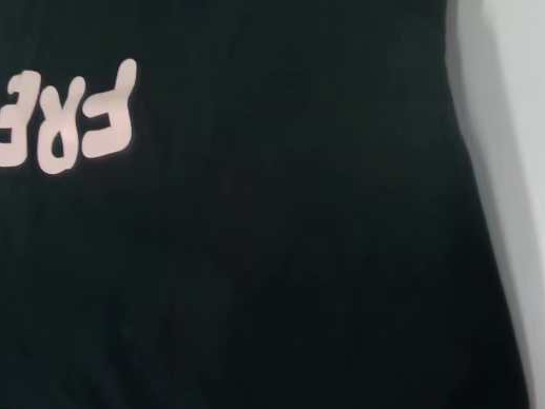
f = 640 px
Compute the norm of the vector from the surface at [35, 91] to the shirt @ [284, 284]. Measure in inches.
7.6

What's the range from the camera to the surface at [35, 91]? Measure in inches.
13.5

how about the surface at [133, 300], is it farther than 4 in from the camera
Yes.

